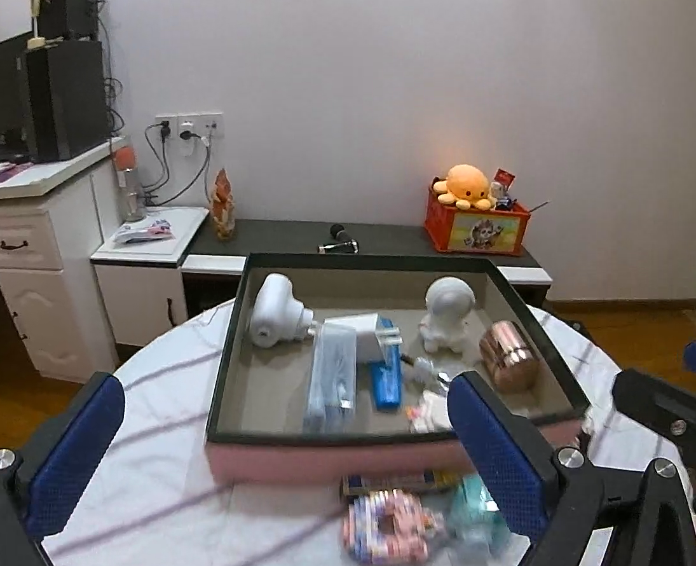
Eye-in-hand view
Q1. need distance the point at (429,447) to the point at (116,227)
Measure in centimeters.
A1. My estimate is 127.8 centimeters.

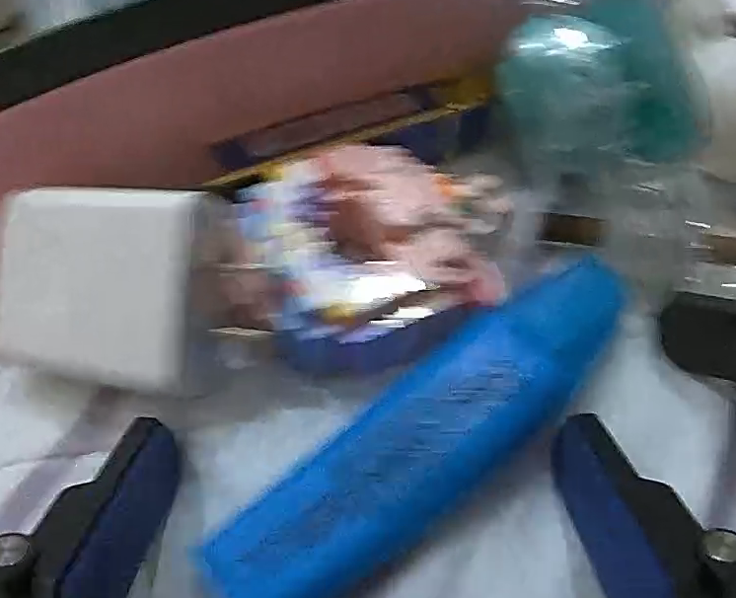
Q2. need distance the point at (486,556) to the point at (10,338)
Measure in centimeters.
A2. My estimate is 10.7 centimeters.

